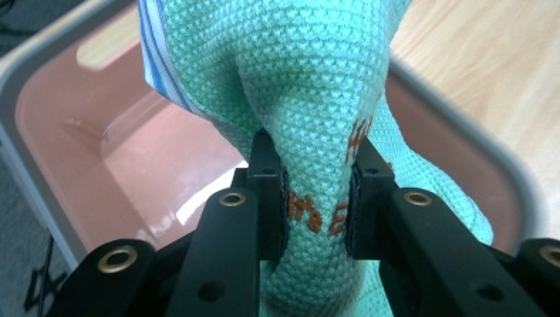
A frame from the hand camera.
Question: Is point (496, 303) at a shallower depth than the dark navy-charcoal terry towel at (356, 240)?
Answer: can't see any dark navy-charcoal terry towel

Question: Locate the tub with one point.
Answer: (70, 135)

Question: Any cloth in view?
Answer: yes

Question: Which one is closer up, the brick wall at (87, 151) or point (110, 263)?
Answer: not in frame

